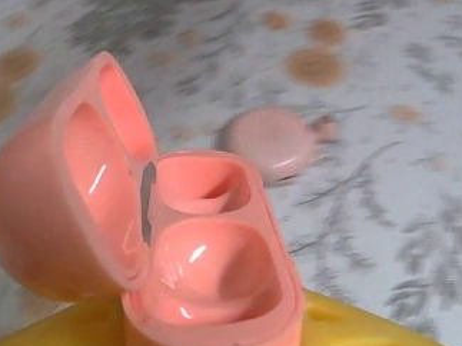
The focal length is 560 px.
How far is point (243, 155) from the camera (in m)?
0.303
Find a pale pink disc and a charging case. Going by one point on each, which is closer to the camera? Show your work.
Pale pink disc: at (268, 146), depth ≈ 30.6 cm
Charging case: at (208, 285), depth ≈ 7.1 cm
Depths: 7.1 < 30.6
Closer to the camera: charging case
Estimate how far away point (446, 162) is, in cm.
32.2
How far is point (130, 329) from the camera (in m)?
0.062
